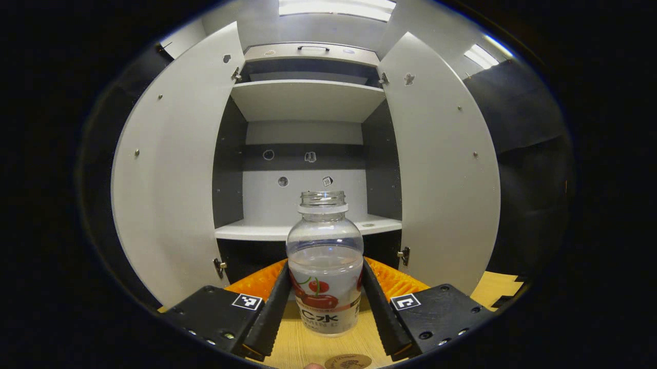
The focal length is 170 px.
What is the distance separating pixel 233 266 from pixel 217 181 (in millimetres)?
260

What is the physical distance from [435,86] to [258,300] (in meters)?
0.416

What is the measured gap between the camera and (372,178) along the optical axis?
571 millimetres

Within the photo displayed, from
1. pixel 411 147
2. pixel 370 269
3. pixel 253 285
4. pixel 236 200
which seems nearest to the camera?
pixel 253 285

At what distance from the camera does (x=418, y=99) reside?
0.274m

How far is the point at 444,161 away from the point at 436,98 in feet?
0.474

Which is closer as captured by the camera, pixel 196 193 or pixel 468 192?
pixel 468 192

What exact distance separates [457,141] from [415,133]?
0.405 feet

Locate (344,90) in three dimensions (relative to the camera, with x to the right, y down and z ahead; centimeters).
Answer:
(5.1, -32.7, 40.8)

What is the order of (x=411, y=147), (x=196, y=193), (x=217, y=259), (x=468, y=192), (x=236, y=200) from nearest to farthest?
1. (x=468, y=192)
2. (x=196, y=193)
3. (x=217, y=259)
4. (x=411, y=147)
5. (x=236, y=200)

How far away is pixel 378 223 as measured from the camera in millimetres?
400

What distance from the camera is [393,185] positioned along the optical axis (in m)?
0.434

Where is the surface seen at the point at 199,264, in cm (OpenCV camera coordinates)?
(-22.4, 15.5, 19.0)

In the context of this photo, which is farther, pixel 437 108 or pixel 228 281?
pixel 228 281

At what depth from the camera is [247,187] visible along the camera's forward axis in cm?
55.2

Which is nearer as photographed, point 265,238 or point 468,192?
point 468,192

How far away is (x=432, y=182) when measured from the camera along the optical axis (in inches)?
10.82

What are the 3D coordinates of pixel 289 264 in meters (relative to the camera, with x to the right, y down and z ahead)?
(-0.028, 0.066, 0.108)

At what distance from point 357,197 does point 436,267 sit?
430 mm

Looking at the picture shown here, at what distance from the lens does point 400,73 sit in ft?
0.985

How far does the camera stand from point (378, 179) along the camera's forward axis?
1.744 ft

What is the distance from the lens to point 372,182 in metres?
0.572

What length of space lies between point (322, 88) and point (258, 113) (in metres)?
0.264
